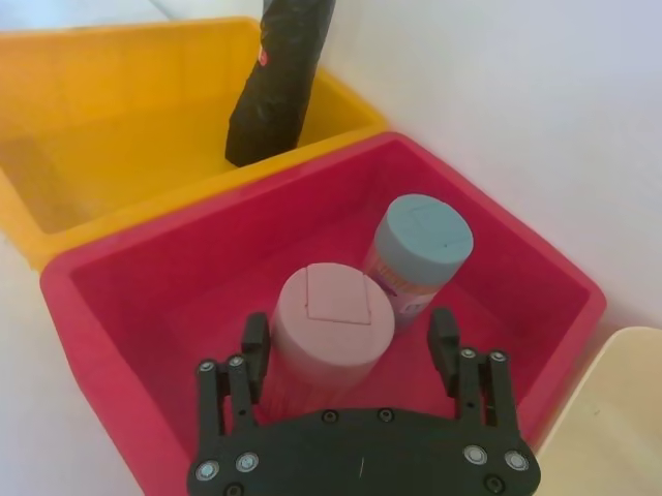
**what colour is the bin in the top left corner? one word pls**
Yellow

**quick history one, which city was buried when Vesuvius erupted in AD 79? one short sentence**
Pompeii was buried by the eruption, along with nearby towns such as Herculaneum.

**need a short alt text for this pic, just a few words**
Gripper over two lidded canisters

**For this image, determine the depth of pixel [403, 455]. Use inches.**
4.1 in

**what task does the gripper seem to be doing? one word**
Grasping

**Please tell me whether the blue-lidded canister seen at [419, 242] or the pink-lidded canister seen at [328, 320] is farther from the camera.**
The blue-lidded canister

